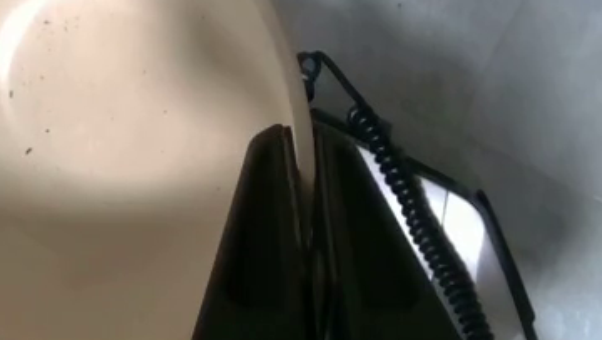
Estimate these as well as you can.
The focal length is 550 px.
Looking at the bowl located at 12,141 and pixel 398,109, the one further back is pixel 398,109.
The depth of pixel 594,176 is 62.6 centimeters.
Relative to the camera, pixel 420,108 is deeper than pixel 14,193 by 48.5 centimeters.
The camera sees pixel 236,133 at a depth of 16.4 centimeters.
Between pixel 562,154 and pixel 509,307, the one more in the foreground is pixel 509,307.
